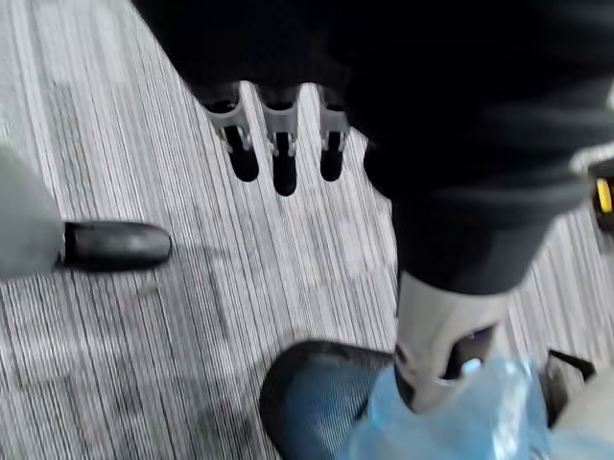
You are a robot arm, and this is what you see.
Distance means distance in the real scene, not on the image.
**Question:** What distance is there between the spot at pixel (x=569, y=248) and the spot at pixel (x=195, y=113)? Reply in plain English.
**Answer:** The segment joining the spot at pixel (x=569, y=248) and the spot at pixel (x=195, y=113) has a length of 139.4 centimeters.

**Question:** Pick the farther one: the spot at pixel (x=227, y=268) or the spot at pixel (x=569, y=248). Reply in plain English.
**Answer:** Comparing how far the spot at pixel (x=227, y=268) and the spot at pixel (x=569, y=248) are from the camera, the farther is the spot at pixel (x=569, y=248).

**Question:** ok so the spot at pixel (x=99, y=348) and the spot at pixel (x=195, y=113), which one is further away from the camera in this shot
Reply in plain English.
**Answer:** Out of the spot at pixel (x=99, y=348) and the spot at pixel (x=195, y=113), the one further from the camera is the spot at pixel (x=195, y=113).

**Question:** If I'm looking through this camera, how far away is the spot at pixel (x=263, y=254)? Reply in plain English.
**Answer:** Seen from the camera, the spot at pixel (x=263, y=254) lies at a depth of 49.2 centimeters.

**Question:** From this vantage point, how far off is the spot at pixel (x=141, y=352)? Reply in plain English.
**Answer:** From the lens, the spot at pixel (x=141, y=352) is about 39.6 centimeters away.

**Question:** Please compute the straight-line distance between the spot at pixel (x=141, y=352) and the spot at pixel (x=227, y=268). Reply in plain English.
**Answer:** The distance of the spot at pixel (x=141, y=352) from the spot at pixel (x=227, y=268) is about 15.8 centimeters.

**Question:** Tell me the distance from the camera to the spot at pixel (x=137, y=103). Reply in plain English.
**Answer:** The photo places the spot at pixel (x=137, y=103) at a depth of 43.2 centimeters.

